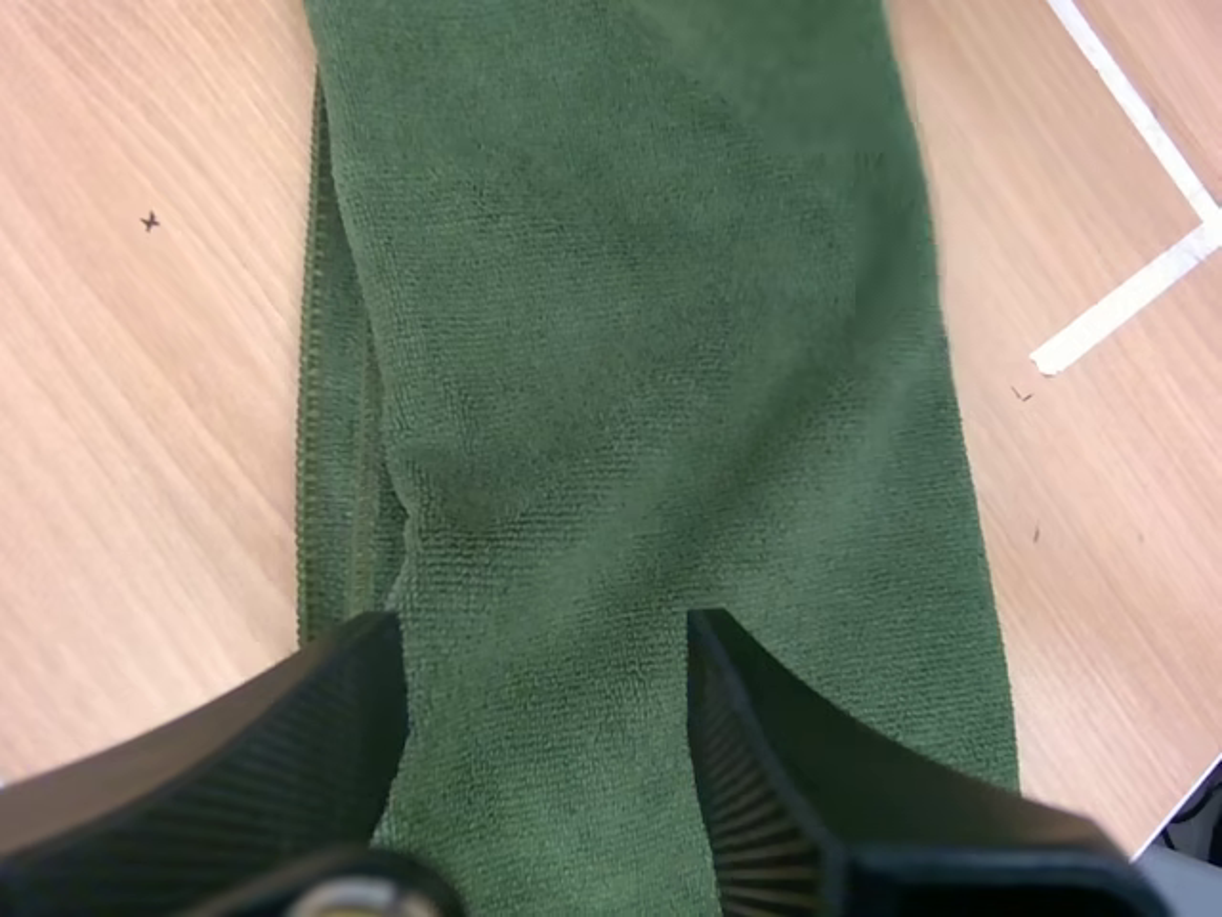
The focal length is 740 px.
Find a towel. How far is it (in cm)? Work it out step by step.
Location: (625, 371)
Edges: (300, 457), (963, 457)
Size in pixels = 963 - 300 = 663 px
Actual size ≈ 19.7 cm
Distance from the camera = focal length · actual size / size in pixels = 740 · 19.7 / 663 = 22.0 cm
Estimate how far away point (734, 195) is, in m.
0.23
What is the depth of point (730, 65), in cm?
24.0
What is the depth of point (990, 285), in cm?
26.9
